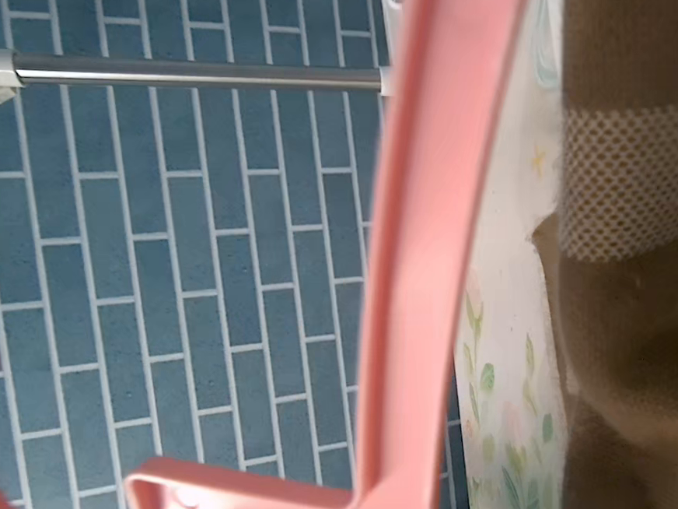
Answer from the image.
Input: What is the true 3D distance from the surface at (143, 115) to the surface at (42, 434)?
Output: 33.2 cm.
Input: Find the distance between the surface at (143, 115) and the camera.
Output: 67.0 cm.
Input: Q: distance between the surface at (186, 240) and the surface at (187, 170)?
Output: 7.3 cm.
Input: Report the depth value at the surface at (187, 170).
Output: 66.9 cm.
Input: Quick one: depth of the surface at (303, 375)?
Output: 65.9 cm.
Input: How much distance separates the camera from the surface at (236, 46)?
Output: 67.4 cm.
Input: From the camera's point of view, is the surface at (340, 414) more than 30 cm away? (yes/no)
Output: Yes.
